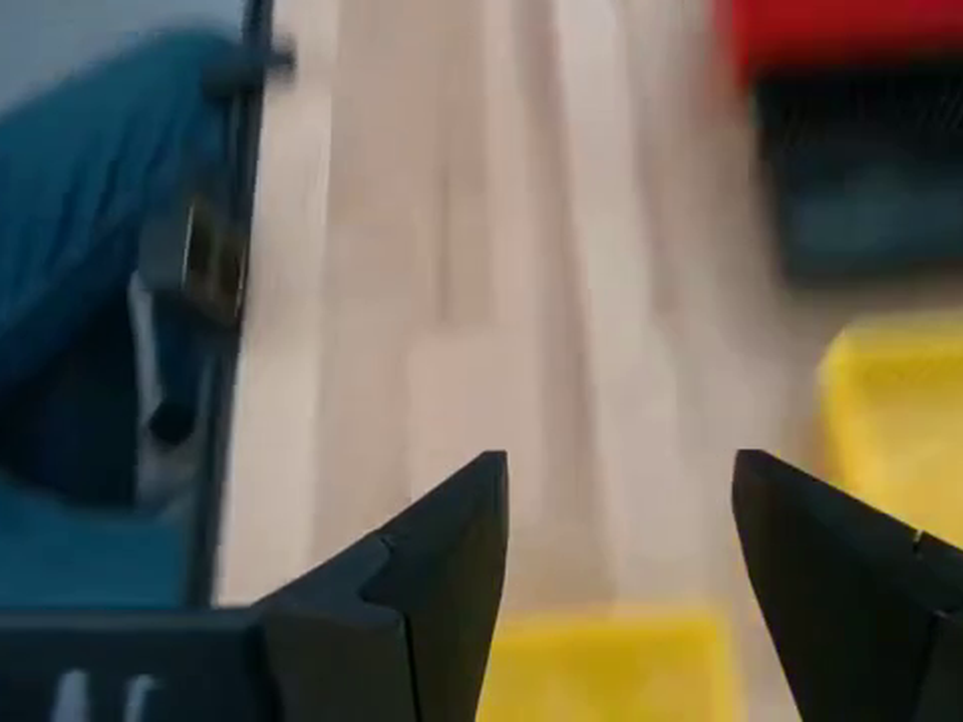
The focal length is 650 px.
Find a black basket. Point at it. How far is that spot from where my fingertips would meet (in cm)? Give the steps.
Where the fingertips would meet: pixel (621, 475), depth ≈ 10.9 cm
Black basket: pixel (941, 159), depth ≈ 34.2 cm
Forward = object depth − fingertip depth = 34.2 − 10.9 = 23.3 cm
Right of the fingertips ≈ 19.3 cm
Down from the fingertips ≈ -12.8 cm
Total distance = √(forward² + right² + down²) = √(23.3² + 19.3² + (-12.8)²) = 32.9 cm
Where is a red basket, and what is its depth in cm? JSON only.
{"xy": [785, 31], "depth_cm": 32.4}
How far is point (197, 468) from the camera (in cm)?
33.2
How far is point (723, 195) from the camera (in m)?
0.376
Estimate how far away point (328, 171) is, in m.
0.399
